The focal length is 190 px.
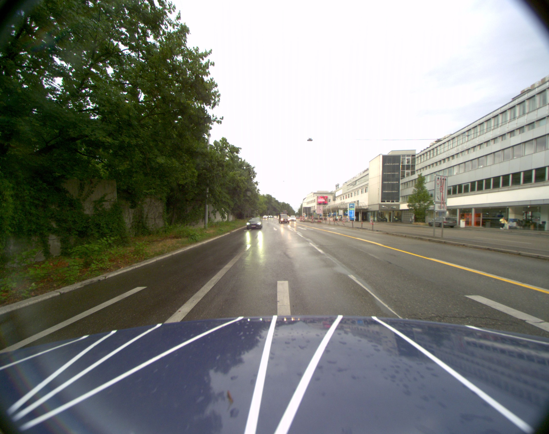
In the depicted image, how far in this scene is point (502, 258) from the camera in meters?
6.96

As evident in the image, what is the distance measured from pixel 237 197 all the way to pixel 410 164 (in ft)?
159

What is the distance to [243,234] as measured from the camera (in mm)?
17542

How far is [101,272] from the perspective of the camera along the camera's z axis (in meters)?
5.79

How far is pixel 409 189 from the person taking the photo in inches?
1928

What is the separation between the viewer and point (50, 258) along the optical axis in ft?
23.4

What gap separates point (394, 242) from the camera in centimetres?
1125

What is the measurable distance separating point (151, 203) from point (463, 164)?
155 ft

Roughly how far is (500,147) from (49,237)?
1743 inches

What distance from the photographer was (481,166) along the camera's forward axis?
96.0 feet

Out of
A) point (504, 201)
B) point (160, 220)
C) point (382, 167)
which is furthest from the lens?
point (382, 167)

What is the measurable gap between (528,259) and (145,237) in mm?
18307

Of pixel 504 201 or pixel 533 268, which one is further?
pixel 504 201

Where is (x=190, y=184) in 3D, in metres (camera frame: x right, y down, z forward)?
(-6.36, -2.60, 14.51)

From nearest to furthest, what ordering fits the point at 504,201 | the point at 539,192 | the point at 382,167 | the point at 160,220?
the point at 160,220 → the point at 539,192 → the point at 504,201 → the point at 382,167

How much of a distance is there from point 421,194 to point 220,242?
41.0 m

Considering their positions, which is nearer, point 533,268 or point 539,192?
point 533,268

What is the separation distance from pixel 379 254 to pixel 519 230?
97.5ft

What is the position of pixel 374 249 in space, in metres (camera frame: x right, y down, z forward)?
(4.66, 1.42, 9.11)

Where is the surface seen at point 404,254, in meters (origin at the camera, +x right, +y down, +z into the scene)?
(5.23, 1.43, 7.81)

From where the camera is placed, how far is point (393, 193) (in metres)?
53.5

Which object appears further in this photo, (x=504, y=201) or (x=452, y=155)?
(x=452, y=155)

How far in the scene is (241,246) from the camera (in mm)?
11151
